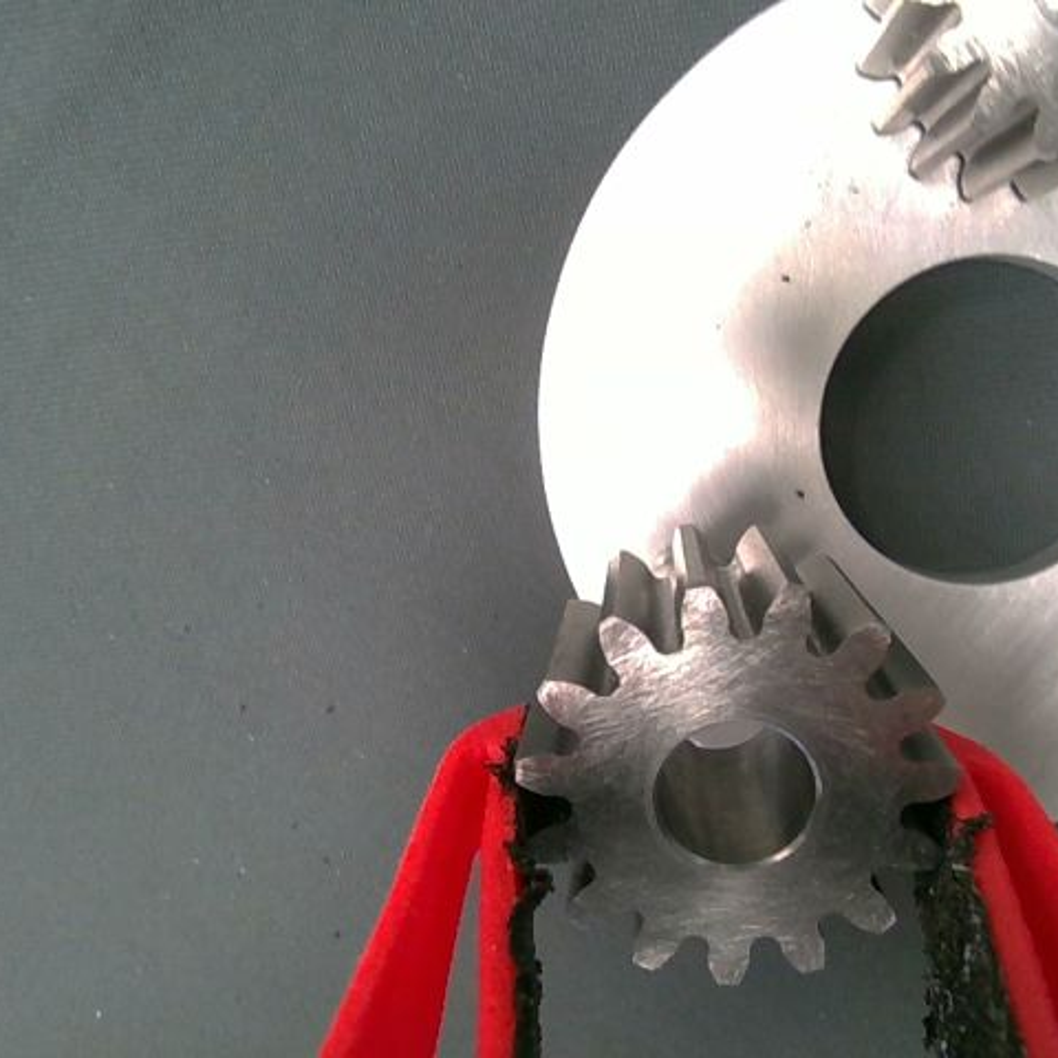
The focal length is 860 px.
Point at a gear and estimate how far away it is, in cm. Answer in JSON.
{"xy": [737, 754], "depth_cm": 9.0}
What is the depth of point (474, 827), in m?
0.078
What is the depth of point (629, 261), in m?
0.128
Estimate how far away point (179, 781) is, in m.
0.156
